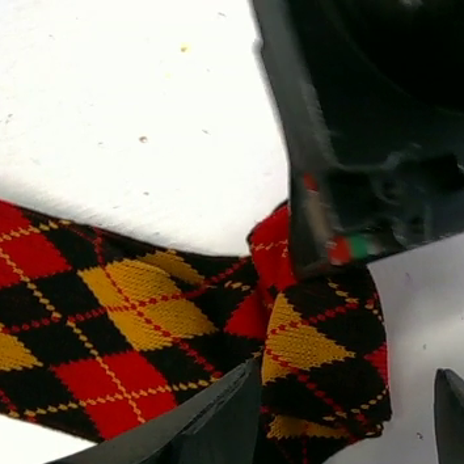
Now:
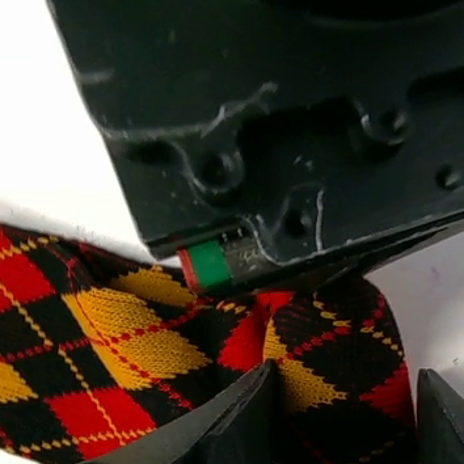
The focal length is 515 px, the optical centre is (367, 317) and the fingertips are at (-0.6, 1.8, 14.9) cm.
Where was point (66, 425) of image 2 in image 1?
[72, 390]
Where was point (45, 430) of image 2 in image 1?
[50, 395]
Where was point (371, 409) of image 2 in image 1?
[371, 367]
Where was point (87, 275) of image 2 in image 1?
[115, 250]
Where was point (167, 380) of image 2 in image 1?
[186, 340]
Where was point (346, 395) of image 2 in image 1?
[354, 354]
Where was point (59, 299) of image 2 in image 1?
[75, 275]
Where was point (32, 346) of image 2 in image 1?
[38, 319]
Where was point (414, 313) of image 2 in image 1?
[391, 305]
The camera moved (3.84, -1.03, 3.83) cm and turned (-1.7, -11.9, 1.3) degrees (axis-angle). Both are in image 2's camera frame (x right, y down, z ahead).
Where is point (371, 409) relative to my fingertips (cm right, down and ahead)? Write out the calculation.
Match in image 1: (371, 367)
Lens distortion: small
Without the rotation = (371, 367) rotated by (1.7, 11.9, -1.3) degrees = (481, 351)
Parallax in x = 481 - 371 = 110 px
Pixels from centre = 481 - 367 = 114 px
Depth = (focal length × move right - pixels from centre × move ahead) / parallax = (515 × 3.84 - 114 × 3.83) / 110 = (1977.6 - 436.62) / 110 = 1540.98 / 110 = 14.0 cm
Right of the camera = (x - centre x) × depth / focal length = (371 - 367) × 14.0 / 515 = 0.1 cm
Down from the camera = (y - centre y) × depth / focal length = (409 - 317) × 14.0 / 515 = 2.5 cm
Offset = (right, down, depth) - fingertips = (0.1, 2.5, 14.0) - (-0.6, 1.8, 14.9) = (0.7, 0.7, -0.9) cm
Would the fingertips close on that exact spot? yes
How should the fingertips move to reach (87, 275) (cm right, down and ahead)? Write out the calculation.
Match in image 1: (115, 250)
Lens distortion: small
Without the rotation = (115, 250) rotated by (1.7, 11.9, -1.3) degrees = (235, 244)
Parallax in x = 235 - 87 = 148 px
Pixels from centre = 235 - 367 = -132 px
Depth = (focal length × move right - pixels from centre × move ahead) / parallax = (515 × 3.84 - (-132) × 3.83) / 148 = (1977.6 - (-505.56)) / 148 = 2483.16 / 148 = 16.8 cm
Right of the camera ≈ -9.3 cm
Down from the camera ≈ -1.4 cm
Offset = (right, down, depth) - fingertips = (-9.3, -1.4, 16.8) - (-0.6, 1.8, 14.9) = (-8.7, -3.2, 1.9) cm
Would the fingertips close on that exact spot? no
